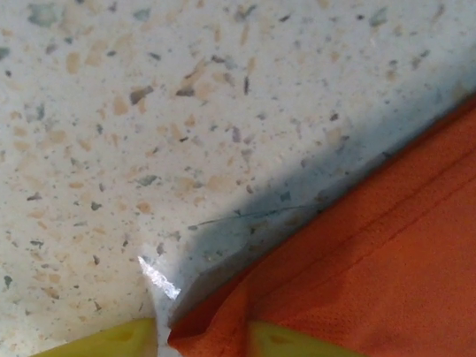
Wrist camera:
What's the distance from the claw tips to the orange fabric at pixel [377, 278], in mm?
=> 51 millimeters from the fingertips.
